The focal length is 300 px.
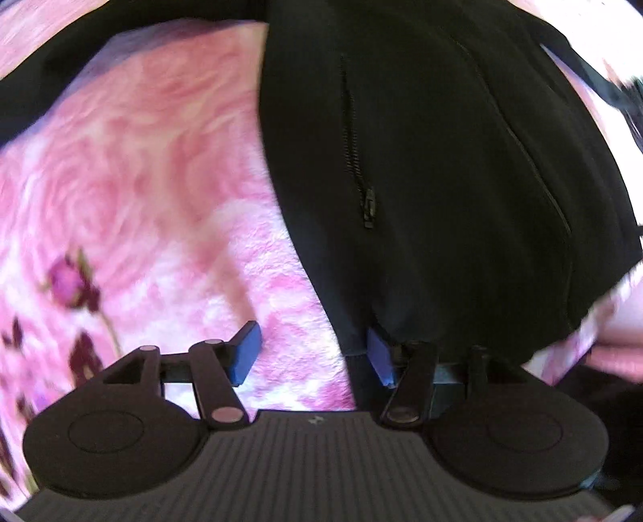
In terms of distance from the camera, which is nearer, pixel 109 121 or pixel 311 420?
pixel 311 420

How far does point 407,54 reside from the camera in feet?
0.55

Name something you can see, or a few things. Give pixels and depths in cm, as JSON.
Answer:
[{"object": "pocket zipper", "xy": [368, 209], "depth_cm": 16.3}, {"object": "black zip-up jacket", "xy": [442, 160], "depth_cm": 16.8}, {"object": "pink floral blanket", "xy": [140, 180], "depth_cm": 15.5}]

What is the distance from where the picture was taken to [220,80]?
0.570 feet

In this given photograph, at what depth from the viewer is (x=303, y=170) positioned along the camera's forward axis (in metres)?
0.16

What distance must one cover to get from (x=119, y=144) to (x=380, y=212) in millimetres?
174

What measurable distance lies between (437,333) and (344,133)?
0.13 m

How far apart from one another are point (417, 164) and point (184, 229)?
14.1 centimetres

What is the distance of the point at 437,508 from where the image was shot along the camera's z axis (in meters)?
0.04

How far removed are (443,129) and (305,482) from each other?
7.74 inches

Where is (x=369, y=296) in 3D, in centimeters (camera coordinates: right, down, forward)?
(2.7, 1.6, 16.0)

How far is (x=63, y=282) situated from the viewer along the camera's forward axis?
136 mm

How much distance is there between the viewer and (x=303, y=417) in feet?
0.20

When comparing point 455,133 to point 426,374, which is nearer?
point 426,374

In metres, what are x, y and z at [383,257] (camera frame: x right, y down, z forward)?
(0.035, -0.005, 0.163)

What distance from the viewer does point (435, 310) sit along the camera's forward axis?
0.539 feet

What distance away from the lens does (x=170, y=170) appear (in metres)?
0.16
